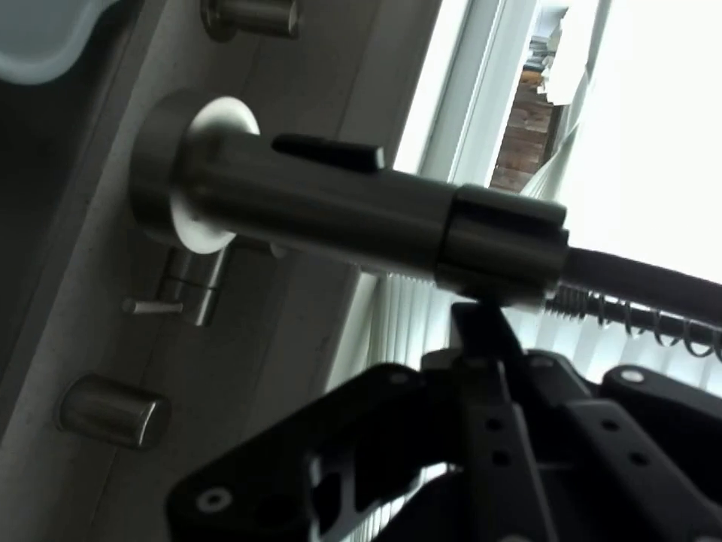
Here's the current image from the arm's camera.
(1) Where along the depth axis is point x=414, y=235, counting from the camera in mm? Tell me briefly.
Solution: Roughly 151 millimeters.
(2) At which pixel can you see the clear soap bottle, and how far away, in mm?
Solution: I don't see the clear soap bottle anywhere in the frame.
(3) Guess how far point x=201, y=377 is from the lens. [mm] Tell me briefly.
Solution: Roughly 471 millimeters from the viewpoint.
(4) Point to the faucet, then give the depth in mm.
Solution: x=353, y=208, 154 millimeters
